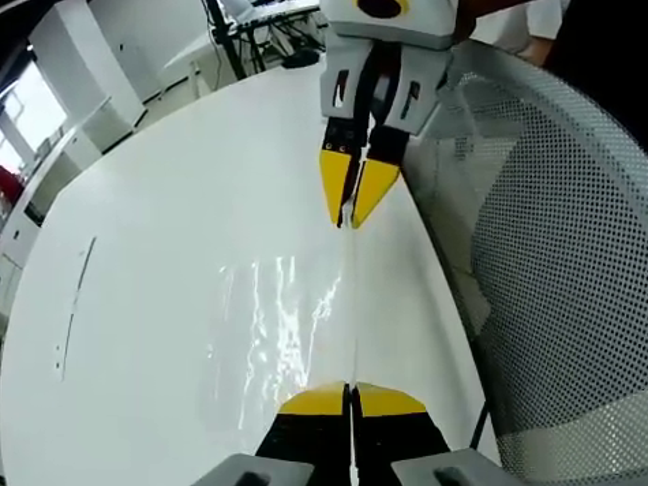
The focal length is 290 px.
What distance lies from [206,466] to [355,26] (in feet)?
1.184

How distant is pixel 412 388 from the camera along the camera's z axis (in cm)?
19.7

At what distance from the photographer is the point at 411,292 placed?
24.2cm

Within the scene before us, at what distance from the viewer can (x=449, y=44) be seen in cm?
12.7

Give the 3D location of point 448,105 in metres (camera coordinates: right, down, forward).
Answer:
(0.126, -0.144, 0.255)

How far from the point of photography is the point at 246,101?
1.901 feet

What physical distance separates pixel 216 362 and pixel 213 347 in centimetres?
1.7

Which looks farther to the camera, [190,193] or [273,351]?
[190,193]

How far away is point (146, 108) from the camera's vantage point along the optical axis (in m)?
3.526

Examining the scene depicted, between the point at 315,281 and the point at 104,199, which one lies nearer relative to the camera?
the point at 315,281

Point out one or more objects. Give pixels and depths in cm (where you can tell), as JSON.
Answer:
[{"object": "mesh chair", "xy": [583, 331]}, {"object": "table", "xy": [148, 277], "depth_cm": 34.6}]

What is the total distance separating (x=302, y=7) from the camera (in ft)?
1.868

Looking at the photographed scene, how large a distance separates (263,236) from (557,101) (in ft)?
1.037

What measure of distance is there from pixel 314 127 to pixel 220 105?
33.8cm

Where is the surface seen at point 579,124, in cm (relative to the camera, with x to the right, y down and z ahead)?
(17.4, -8.5, 12.8)

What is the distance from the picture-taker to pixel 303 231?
1.028 feet

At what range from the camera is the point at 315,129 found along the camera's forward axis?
0.426 m

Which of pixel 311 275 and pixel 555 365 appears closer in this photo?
pixel 555 365
